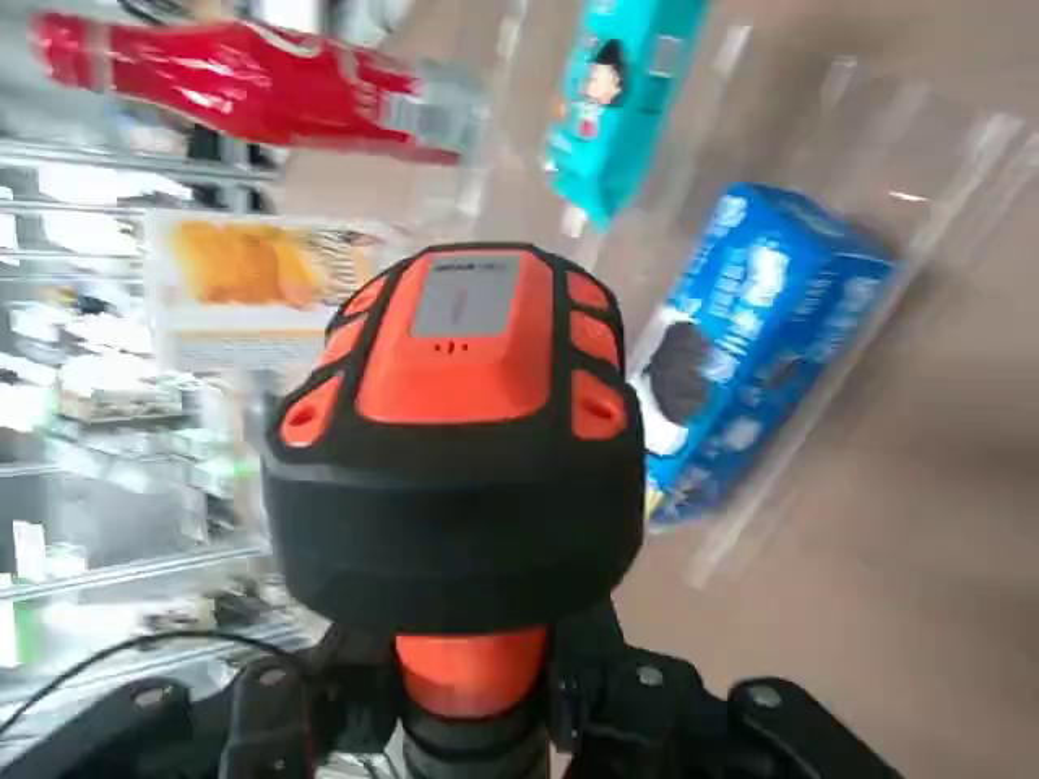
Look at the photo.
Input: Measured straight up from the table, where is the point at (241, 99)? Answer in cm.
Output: It's 26.4 centimetres up.
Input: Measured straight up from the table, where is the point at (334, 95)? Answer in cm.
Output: Its height is 22.5 centimetres.
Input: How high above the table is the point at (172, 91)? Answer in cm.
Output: Its height is 29.1 centimetres.
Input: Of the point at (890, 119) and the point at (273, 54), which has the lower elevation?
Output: The point at (890, 119) is lower.
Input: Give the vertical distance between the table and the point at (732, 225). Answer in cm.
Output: Its height is 8.4 centimetres.
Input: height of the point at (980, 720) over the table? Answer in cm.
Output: It's 0.0 centimetres up.
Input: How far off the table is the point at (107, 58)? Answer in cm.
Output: Its height is 31.3 centimetres.
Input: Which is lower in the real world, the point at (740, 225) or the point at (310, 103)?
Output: It's the point at (740, 225).
